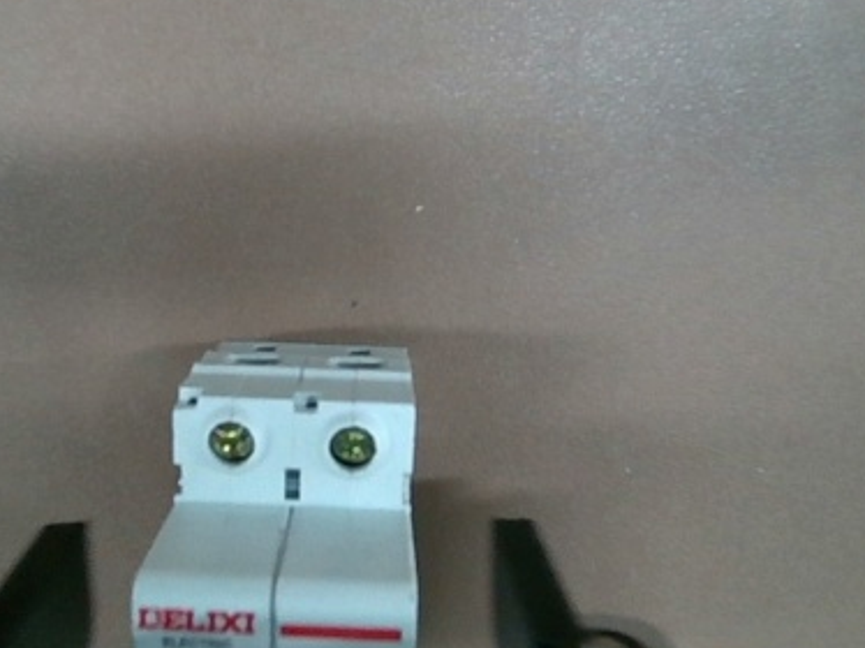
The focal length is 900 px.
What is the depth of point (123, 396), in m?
0.176
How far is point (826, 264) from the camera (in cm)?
16.8
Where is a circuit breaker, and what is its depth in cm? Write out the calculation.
Location: (278, 588)
Edge pixels: (146, 561), (412, 561)
Apparent size = 412 - 146 = 266 px
Actual size ~ 3.6 cm
Distance from the camera = focal length * actual size / apparent size = 900 * 3.6 / 266 = 12.2 cm
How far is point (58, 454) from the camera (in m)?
0.178
